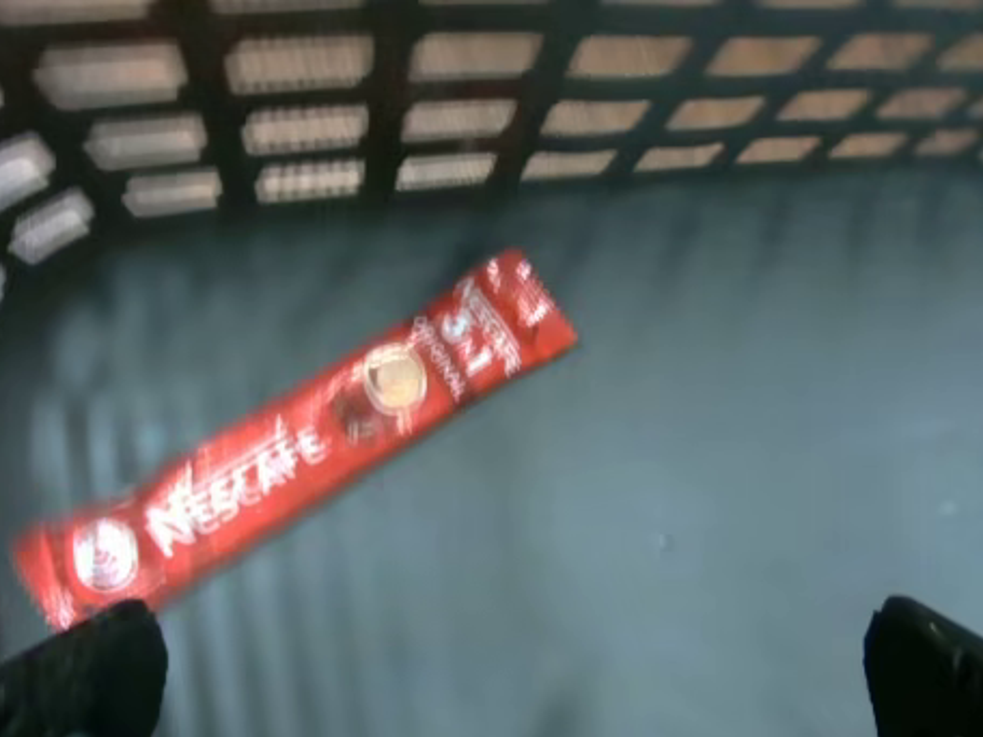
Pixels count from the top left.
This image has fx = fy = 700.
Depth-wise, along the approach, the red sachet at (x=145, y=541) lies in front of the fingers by 68 mm.
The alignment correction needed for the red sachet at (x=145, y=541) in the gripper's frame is 93 mm to the left and 38 mm down.
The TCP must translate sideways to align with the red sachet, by 93 mm to the left.
